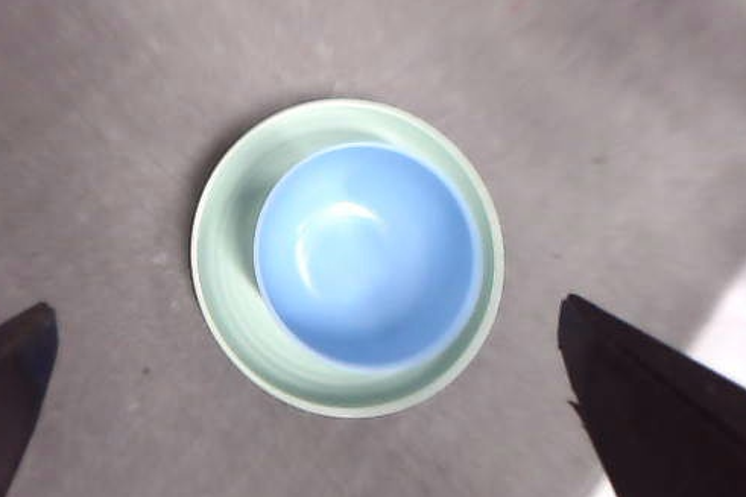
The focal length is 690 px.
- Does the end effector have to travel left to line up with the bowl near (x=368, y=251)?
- No.
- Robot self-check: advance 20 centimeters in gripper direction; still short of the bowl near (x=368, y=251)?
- Yes.
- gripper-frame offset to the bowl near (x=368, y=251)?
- 3.7 centimeters right; 15.2 centimeters down; 30.3 centimeters forward.
